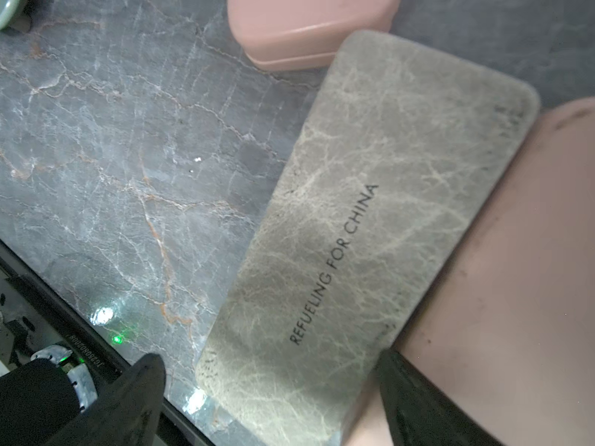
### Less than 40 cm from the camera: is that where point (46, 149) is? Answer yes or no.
Yes.

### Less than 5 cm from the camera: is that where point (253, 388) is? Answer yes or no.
No.

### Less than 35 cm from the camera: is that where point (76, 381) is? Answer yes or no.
Yes.

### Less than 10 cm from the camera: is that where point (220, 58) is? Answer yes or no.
No.

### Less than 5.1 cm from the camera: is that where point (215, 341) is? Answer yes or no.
No.

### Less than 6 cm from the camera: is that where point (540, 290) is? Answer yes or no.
No.

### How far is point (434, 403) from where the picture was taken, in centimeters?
7.2 cm.

